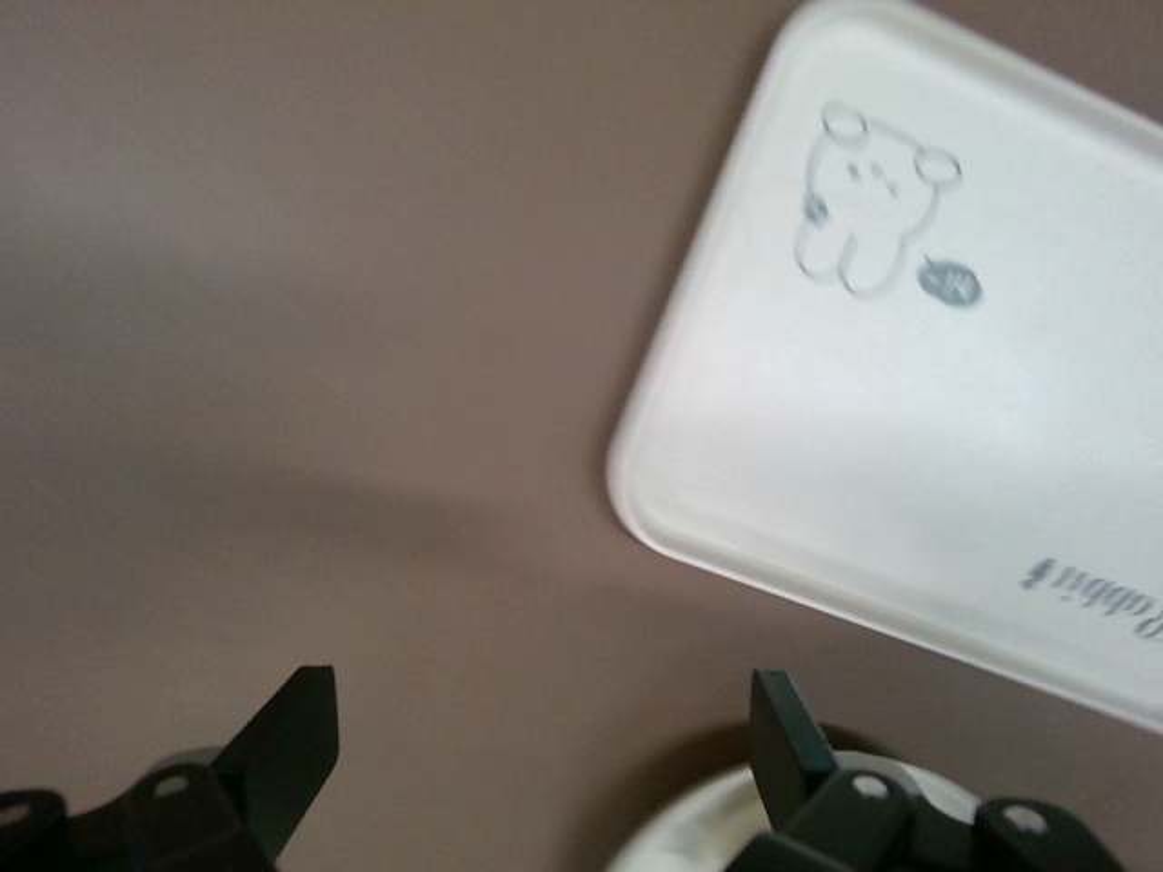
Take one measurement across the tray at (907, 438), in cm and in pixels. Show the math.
True span ≈ 22.7 cm
Opposite edges: (872, 628), (1069, 82)
Span in pixels = √((1069 - 872)² + (628 - 82)²) = 580 px
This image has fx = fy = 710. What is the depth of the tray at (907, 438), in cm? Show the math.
Distance from the camera = focal length × true span / span in pixels = 710 × 22.7 / 580 = 27.8 cm
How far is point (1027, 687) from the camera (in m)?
0.310
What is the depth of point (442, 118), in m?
0.252
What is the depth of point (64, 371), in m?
0.253
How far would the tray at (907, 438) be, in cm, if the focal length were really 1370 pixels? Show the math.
Distance from the camera = focal length × true span / span in pixels = 1370 × 22.7 / 580 = 53.6 cm
